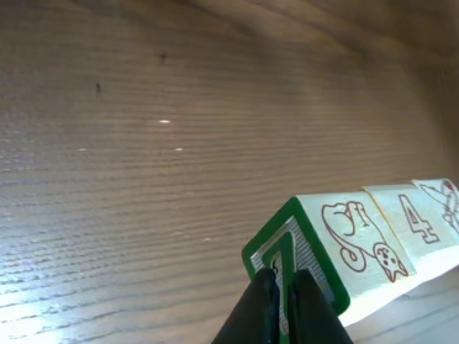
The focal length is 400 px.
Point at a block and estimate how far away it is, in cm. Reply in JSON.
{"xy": [379, 238], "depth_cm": 10.7}
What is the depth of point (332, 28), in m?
0.293
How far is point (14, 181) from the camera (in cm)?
17.9
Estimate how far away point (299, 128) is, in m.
0.281
